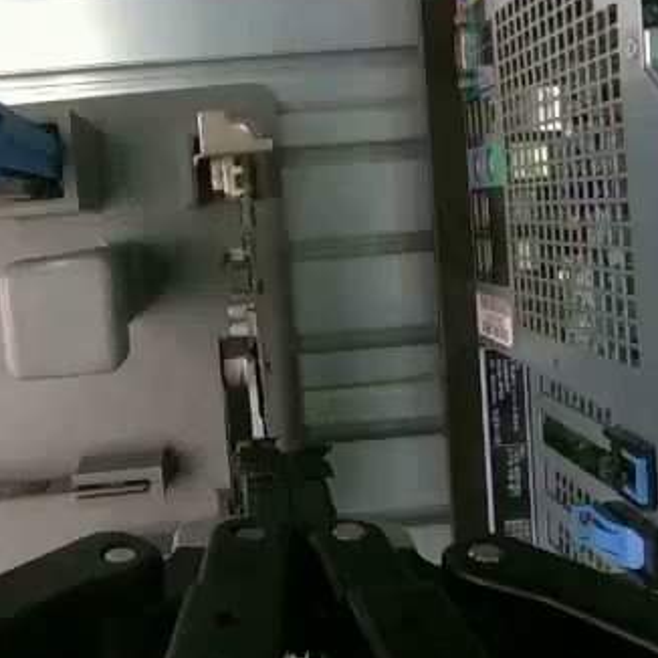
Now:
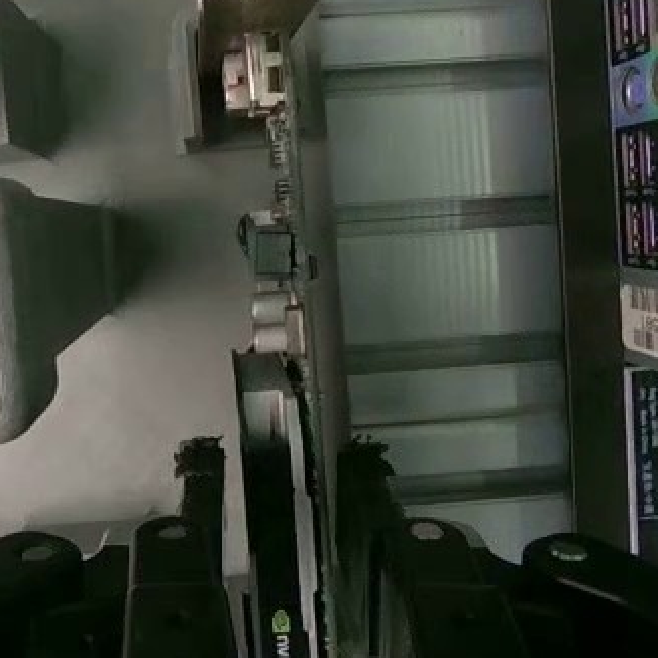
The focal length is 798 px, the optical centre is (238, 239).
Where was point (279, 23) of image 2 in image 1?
[240, 155]
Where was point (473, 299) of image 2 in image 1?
[383, 301]
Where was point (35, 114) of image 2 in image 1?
[90, 184]
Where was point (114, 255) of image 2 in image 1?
[141, 274]
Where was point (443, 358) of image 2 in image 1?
[363, 342]
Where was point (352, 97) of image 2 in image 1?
[302, 166]
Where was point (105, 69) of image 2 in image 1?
[134, 150]
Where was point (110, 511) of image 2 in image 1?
[139, 446]
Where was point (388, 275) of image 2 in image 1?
[326, 286]
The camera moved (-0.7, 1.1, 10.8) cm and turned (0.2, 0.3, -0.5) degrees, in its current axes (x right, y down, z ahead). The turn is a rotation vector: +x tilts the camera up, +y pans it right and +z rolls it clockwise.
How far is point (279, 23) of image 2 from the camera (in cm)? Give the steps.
Same point in image 1: (240, 155)
Lens distortion: small
Without the rotation = (240, 155) rotated by (-0.2, -0.3, 0.5) degrees = (237, 158)
Shift in y = 158 − 23 = 135 px
Pixels from centre = 158 − 239 = -81 px
Depth = (focal length × move down − pixels from centre × move ahead) ÷ shift = (798 × 1.1 − (-81) × 10.8) ÷ 135 = (877.8 − (-874.8)) ÷ 135 = 1752.6 ÷ 135 = 13.0 cm
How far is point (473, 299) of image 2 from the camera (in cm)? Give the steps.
Same point in image 1: (383, 301)
Lens distortion: small
Without the rotation = (383, 301) rotated by (-0.2, -0.3, 0.5) degrees = (378, 305)
Shift in x = 378 − 473 = -95 px
Pixels from centre = 378 − 238 = 140 px
Depth = (focal length × move right − pixels from centre × move ahead) ÷ shift = (798 × (-0.7) − 140 × 10.8) ÷ (-95) = (-558.6 − 1512) ÷ (-95) = -2070.6 ÷ (-95) = 21.8 cm
